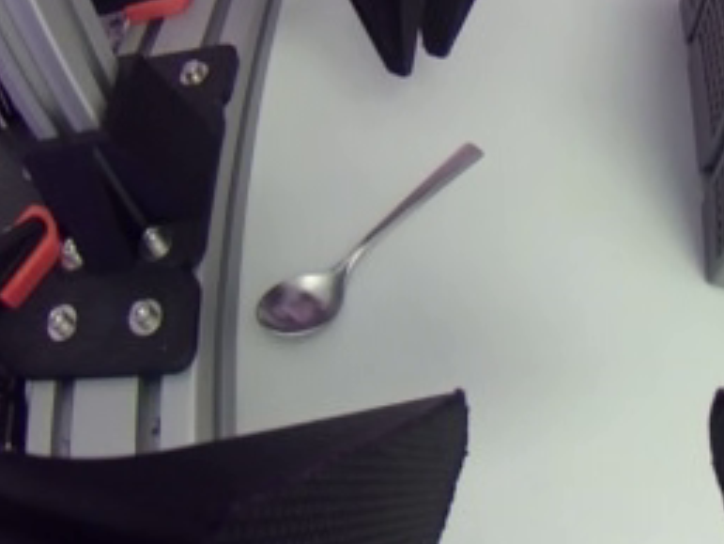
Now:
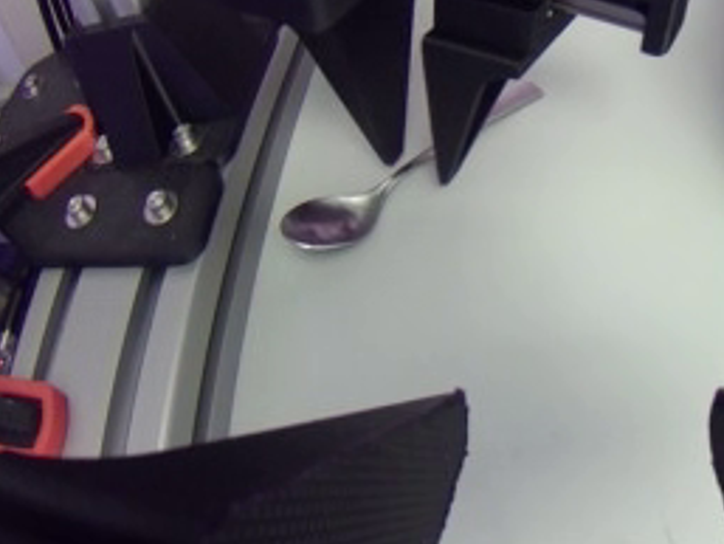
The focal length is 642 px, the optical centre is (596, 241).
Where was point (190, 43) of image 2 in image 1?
[150, 152]
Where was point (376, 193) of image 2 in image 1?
[339, 270]
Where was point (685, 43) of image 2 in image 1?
[611, 83]
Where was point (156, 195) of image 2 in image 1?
[139, 306]
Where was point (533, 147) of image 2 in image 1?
[480, 212]
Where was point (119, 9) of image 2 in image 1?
[75, 123]
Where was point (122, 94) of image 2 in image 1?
[85, 203]
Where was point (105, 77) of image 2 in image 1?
[64, 185]
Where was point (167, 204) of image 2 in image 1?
[152, 314]
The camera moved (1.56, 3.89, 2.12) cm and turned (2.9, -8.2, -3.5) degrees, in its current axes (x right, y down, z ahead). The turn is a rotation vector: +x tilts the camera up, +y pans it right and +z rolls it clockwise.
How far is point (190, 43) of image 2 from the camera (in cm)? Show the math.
Same point in image 1: (150, 152)
Lens distortion: too large to triangulate
Estimated depth ≈ 18.2 cm
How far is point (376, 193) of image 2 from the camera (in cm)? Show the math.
Same point in image 1: (339, 270)
Lens distortion: too large to triangulate
Estimated depth ≈ 24.5 cm
